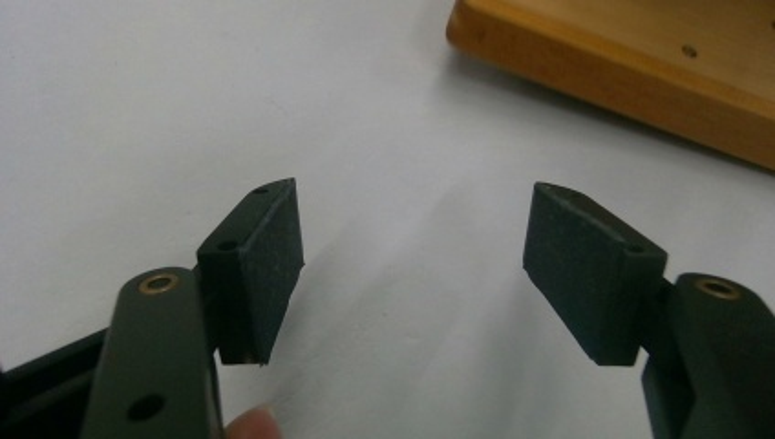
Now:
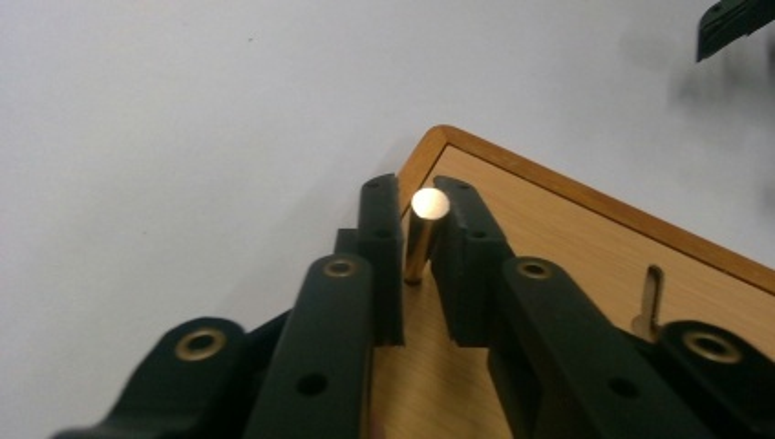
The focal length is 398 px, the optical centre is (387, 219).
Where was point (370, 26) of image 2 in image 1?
out of view
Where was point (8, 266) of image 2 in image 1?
out of view
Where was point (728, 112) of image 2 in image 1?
out of view
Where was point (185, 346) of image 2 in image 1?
on the gripper
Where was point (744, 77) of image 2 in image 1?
out of view
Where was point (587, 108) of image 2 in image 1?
out of view
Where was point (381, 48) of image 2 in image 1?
out of view
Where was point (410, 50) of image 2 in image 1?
out of view
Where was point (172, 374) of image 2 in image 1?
on the gripper
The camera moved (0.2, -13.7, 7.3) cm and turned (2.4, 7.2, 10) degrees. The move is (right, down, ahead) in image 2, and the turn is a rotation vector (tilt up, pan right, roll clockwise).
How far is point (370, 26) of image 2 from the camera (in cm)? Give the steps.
Same point in image 1: out of view, so can't triangulate
Depth by eye ≈ 20.8 cm
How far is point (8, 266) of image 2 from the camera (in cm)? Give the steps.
Same point in image 1: out of view, so can't triangulate
Depth by eye ≈ 12.4 cm
